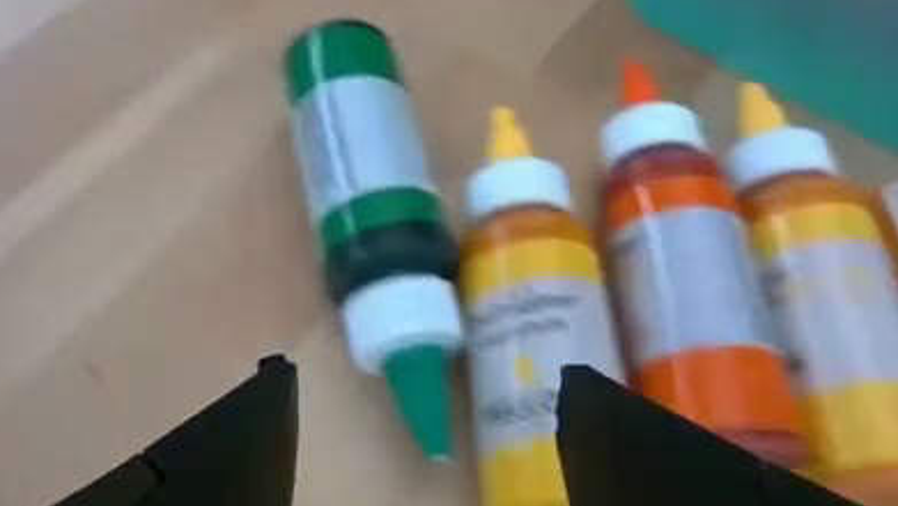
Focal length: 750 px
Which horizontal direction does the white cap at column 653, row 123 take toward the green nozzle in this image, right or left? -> Left.
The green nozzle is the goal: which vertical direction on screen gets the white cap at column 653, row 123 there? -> Down.
